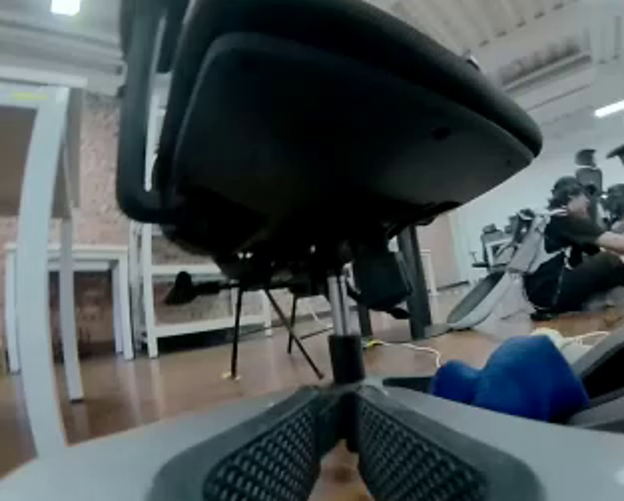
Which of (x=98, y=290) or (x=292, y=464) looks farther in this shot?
(x=98, y=290)

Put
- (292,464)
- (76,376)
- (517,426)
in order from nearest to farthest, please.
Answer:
1. (517,426)
2. (292,464)
3. (76,376)

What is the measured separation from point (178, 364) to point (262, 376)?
0.70 meters

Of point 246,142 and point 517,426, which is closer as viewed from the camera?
point 517,426

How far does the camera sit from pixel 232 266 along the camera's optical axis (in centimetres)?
51.0

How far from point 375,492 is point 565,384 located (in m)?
0.12

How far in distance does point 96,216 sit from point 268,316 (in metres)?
1.77

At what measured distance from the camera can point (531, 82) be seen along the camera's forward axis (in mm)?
3469

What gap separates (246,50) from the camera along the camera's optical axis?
14.9 centimetres

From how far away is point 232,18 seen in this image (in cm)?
14.1

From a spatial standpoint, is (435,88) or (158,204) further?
(158,204)

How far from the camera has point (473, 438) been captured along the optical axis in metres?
0.07

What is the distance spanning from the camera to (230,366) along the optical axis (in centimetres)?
147.6

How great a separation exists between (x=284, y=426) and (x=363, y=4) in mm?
218

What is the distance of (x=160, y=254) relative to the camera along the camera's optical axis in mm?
2661

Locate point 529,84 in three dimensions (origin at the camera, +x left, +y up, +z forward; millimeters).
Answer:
(-3265, 2508, 3492)

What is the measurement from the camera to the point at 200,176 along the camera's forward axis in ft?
0.91

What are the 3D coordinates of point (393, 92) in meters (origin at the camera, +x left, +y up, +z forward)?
(-0.052, 0.103, 0.175)

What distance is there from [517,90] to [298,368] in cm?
497.7

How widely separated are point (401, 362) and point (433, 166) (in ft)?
3.31

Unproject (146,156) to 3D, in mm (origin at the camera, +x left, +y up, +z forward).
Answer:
(190, 105, 313)

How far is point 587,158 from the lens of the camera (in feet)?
7.55

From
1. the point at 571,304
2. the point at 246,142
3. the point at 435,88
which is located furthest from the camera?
the point at 571,304
